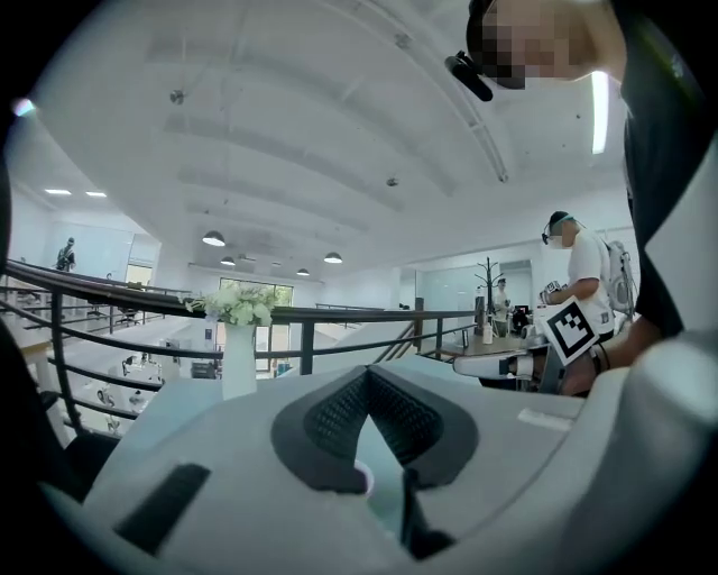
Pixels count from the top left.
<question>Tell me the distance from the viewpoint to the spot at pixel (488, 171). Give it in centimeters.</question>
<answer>244.5 cm</answer>
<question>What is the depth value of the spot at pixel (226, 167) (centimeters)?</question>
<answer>255.9 cm</answer>
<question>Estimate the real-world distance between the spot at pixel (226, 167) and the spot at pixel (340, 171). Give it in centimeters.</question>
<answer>250.8 cm</answer>
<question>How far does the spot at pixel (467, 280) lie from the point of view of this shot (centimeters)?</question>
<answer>445.1 cm</answer>
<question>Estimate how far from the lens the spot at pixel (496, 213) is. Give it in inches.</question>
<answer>101.4 in</answer>
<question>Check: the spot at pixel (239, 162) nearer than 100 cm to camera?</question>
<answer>Nope</answer>
